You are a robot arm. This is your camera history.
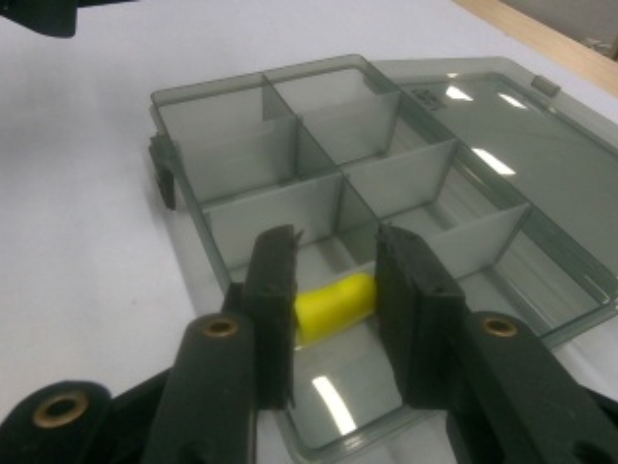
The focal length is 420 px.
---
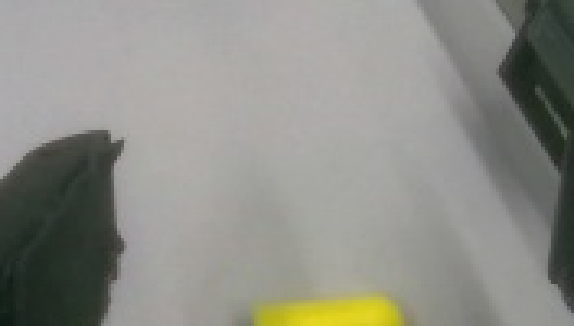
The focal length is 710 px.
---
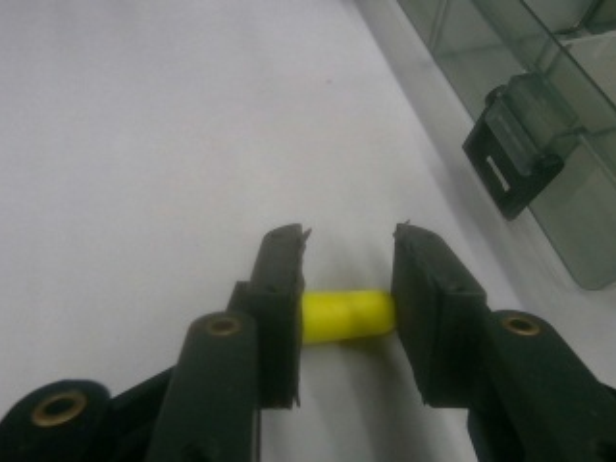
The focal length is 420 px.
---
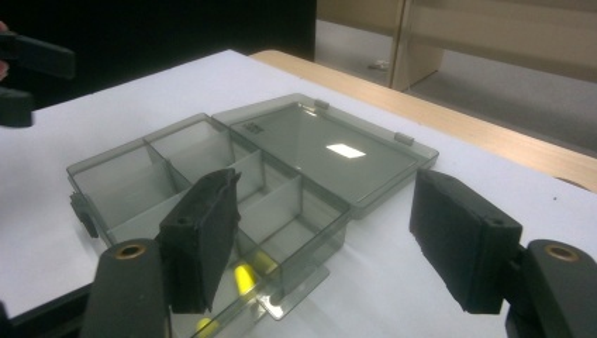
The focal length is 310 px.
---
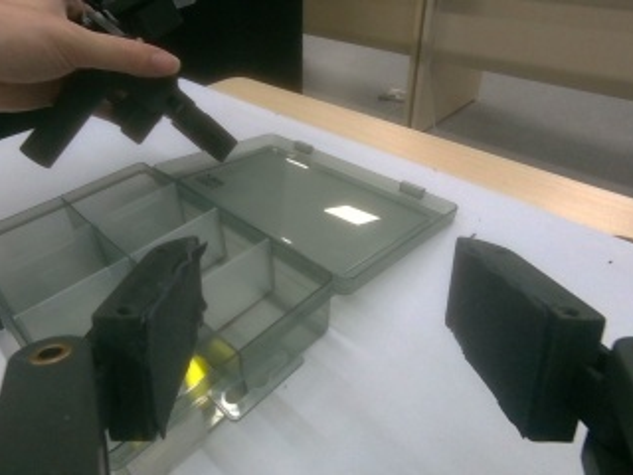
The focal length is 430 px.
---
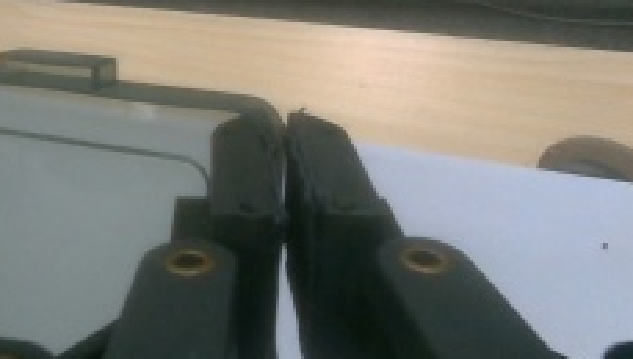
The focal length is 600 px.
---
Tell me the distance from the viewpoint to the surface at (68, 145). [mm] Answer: ~152 millimetres
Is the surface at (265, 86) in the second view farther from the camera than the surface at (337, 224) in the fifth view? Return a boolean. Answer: false
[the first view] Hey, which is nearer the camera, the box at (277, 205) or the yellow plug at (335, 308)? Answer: the yellow plug
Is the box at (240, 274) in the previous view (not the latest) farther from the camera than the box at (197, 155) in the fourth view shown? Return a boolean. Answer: false
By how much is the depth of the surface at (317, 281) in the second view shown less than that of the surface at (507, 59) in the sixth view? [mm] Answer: 198 millimetres
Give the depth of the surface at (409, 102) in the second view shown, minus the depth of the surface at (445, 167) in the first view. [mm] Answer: -65 millimetres
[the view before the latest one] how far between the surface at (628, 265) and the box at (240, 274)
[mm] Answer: ~246 millimetres
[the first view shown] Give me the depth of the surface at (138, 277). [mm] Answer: ~198 millimetres
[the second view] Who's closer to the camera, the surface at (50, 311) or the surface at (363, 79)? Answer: the surface at (50, 311)
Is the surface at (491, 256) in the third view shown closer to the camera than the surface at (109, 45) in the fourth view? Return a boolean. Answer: true
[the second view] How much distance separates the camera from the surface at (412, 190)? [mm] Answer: ~139 millimetres
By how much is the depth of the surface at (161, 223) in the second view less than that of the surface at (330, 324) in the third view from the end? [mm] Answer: 53 millimetres
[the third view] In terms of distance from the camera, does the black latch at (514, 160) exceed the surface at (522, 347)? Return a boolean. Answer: true
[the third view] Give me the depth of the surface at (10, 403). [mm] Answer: ~103 millimetres
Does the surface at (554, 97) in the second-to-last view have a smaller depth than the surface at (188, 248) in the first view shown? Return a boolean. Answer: false
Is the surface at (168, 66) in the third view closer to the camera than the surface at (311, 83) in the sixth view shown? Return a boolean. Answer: true
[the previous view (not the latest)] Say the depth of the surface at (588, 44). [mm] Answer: ~1383 millimetres
